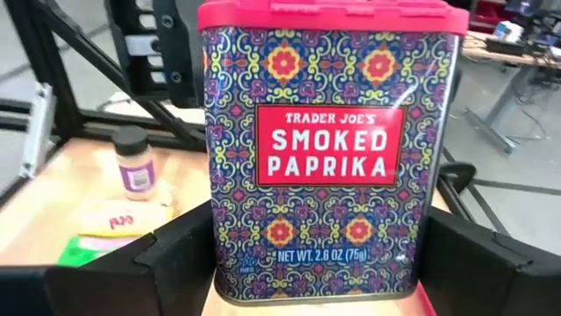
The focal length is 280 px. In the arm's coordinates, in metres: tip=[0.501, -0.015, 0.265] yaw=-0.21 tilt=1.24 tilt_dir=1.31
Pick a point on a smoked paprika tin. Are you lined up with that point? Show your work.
Smoked paprika tin: at (330, 70)
Where the gripper would land if lowered straight down: (309, 207)
Error right in the picture ~ -0.008 m (as if seen from straight overhead; perspective puts the point's pixel right of the landing spot)
Error up in the picture ~ -0.006 m (as if seen from straight overhead; perspective puts the point's pixel above the landing spot)
Picture right, in the arm's axes = (cos(yaw), sin(yaw)) = (cos(-0.21), sin(-0.21)) = (0.978, -0.208)
Picture up, in the arm's axes = (-sin(yaw), cos(yaw)) = (0.208, 0.978)
Move = error right * picture right + error up * picture up = -0.008 * (0.978, -0.208) + (-0.006) * (0.208, 0.978) = (-0.009, -0.004) m
New position = tip + move = (0.501, -0.015) + (-0.009, -0.004) = (0.492, -0.019) m
Distance to move = sqrt((-0.009)**2 + (-0.004)**2) = 0.010 m
Lined up (within 0.02 m)? 0.010 < 0.02, so yes
